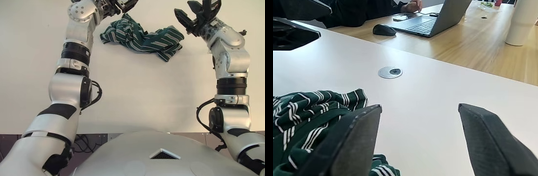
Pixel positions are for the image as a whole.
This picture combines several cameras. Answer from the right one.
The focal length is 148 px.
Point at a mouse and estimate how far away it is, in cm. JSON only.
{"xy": [384, 29], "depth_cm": 61.2}
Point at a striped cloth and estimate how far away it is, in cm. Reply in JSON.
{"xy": [307, 113], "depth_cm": 21.2}
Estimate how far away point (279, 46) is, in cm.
17.7
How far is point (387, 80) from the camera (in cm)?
34.7
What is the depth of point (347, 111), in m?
0.237
